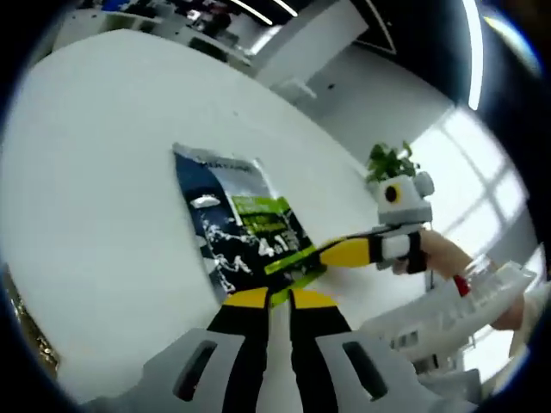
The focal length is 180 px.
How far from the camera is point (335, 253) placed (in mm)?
156

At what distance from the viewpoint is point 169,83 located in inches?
8.12

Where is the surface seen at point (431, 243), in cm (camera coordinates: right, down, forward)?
(18.5, 4.5, 16.2)

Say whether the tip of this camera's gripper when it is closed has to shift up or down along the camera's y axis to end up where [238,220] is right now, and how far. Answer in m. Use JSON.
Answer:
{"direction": "up", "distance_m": 0.038}

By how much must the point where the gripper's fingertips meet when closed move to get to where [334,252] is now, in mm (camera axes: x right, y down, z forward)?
(52, -9, 32)

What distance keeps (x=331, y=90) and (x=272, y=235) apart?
3358 millimetres

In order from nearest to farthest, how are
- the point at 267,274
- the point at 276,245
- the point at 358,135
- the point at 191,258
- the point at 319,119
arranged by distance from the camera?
the point at 191,258, the point at 267,274, the point at 276,245, the point at 358,135, the point at 319,119

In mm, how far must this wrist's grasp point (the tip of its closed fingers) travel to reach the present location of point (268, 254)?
25

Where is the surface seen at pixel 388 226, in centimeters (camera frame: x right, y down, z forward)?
(14.9, 2.8, 21.7)

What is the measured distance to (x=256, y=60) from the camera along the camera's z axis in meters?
2.069

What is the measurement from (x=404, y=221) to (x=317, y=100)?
3313 millimetres

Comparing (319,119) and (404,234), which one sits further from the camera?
(319,119)

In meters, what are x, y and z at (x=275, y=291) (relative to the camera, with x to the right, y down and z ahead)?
(-0.003, 0.065, 0.129)

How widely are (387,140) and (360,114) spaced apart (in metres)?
0.610

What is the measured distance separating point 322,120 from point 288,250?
3091mm

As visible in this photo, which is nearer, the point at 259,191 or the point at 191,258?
the point at 191,258

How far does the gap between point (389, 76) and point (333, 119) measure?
4.257 feet

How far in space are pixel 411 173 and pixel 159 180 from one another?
984 mm

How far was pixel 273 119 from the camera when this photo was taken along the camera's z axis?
17.22 inches

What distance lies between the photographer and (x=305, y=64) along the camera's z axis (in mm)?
2103

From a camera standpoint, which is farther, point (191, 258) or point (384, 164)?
point (384, 164)

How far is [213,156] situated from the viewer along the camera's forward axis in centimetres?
17.5

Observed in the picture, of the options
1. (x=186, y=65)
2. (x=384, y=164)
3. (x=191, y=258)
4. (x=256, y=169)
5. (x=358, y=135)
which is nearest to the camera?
(x=191, y=258)

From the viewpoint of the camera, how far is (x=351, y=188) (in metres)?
0.555

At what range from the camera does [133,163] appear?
10.6 cm

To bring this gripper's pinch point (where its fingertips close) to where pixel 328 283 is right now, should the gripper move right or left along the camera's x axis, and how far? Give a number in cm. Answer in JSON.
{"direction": "right", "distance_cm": 5.5}

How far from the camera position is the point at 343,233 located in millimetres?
285
